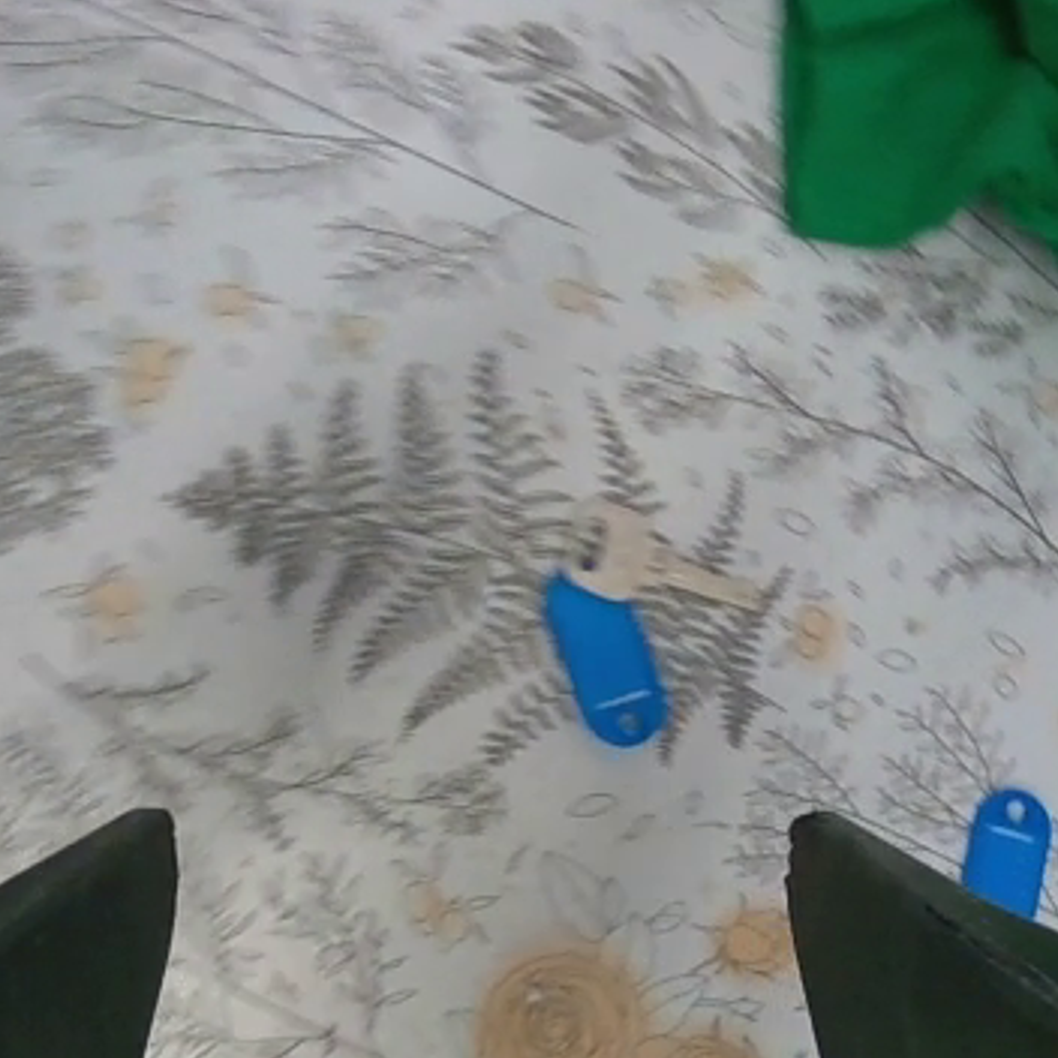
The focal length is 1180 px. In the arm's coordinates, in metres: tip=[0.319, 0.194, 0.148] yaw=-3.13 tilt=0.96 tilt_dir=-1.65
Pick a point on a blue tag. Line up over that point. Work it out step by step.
Blue tag: pixel (605, 653)
Going straight down, the gripper lands at: (419, 819)
Error right in the image ~ 0.046 m
Error up in the image ~ 0.041 m
Image right, in the arm's axes = (cos(yaw), sin(yaw)) = (cos(-3.13), sin(-3.13)) = (-1.000, -0.012)
Image up, in the arm's axes = (-sin(yaw), cos(yaw)) = (0.012, -1.000)
Move = error right * image right + error up * image up = 0.046 * (-1.000, -0.012) + 0.041 * (0.012, -1.000) = (-0.046, -0.042) m
Goal = tip + move = (0.319, 0.194) + (-0.046, -0.042) = (0.273, 0.152) m
Distance to move = sqrt((-0.046)**2 + (-0.042)**2) = 0.062 m
Lined up before the move (within 0.02 m)? 0.062 >= 0.02, so no
